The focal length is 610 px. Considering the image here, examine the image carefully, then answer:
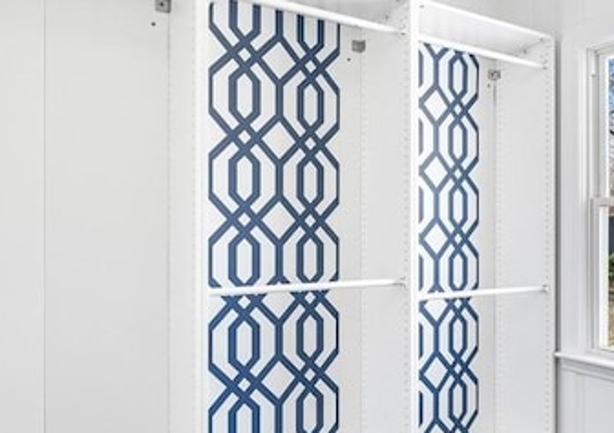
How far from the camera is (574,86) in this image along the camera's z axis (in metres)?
2.66

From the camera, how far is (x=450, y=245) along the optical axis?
9.79 feet

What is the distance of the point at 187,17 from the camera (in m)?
2.13

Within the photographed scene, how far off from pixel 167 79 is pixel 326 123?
66 cm

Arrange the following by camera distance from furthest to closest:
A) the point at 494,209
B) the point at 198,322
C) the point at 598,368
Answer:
the point at 494,209, the point at 598,368, the point at 198,322

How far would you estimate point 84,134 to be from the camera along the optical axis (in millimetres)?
2252

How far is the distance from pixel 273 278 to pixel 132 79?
0.90 m

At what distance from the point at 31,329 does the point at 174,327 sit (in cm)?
43

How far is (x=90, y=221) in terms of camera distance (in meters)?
2.25

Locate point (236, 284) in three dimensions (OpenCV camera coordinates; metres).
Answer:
(-0.26, 0.27, 2.47)

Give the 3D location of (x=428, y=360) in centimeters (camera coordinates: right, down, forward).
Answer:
(60, 71, 293)

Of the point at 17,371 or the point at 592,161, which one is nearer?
the point at 17,371

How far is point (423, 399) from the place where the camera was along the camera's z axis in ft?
9.53

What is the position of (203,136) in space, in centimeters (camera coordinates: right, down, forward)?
(-31, -25, 203)

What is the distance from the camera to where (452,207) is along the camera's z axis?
9.79 feet

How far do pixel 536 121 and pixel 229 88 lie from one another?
1.42m

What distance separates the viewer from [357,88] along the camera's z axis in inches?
106

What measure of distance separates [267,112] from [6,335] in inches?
46.9

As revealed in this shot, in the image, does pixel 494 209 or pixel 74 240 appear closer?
pixel 74 240

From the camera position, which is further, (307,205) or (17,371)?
(307,205)

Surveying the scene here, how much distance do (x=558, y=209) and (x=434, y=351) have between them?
0.92 meters

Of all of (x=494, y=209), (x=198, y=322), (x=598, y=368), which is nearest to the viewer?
(x=198, y=322)

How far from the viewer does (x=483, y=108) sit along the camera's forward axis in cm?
307
